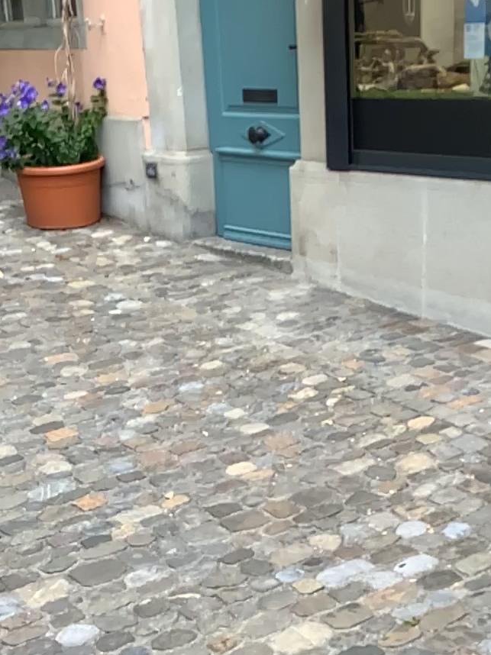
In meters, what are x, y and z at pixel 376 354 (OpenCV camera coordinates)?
(0.52, 0.11, 4.84)

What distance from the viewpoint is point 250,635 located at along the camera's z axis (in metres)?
2.87

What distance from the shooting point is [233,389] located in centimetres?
451

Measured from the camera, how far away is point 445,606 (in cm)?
295

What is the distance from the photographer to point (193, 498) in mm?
3613

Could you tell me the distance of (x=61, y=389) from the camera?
4.57m

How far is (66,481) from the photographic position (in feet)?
12.4

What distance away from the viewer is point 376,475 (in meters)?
3.71

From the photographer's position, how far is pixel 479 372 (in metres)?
4.59

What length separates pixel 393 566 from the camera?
10.3 ft
